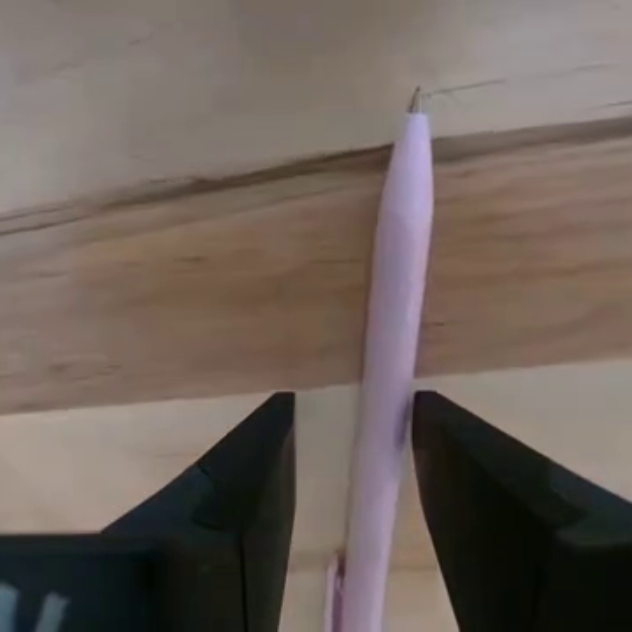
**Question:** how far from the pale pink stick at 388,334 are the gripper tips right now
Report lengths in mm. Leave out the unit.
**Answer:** 17

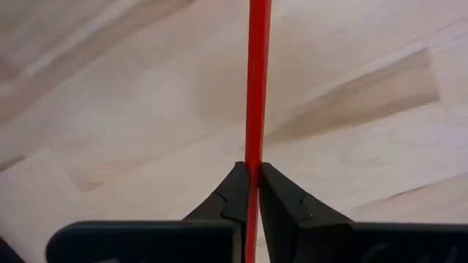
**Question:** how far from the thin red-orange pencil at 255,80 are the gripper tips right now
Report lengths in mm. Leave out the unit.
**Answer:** 45

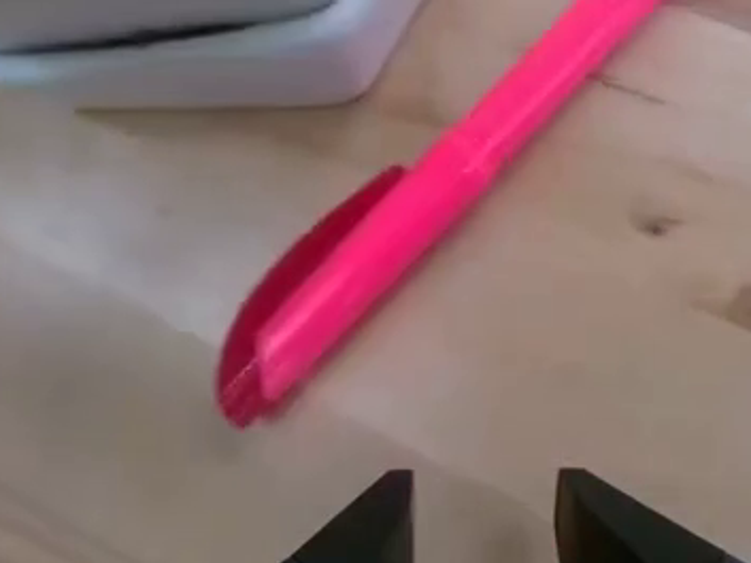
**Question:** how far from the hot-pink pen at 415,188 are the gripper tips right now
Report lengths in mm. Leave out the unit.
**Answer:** 52

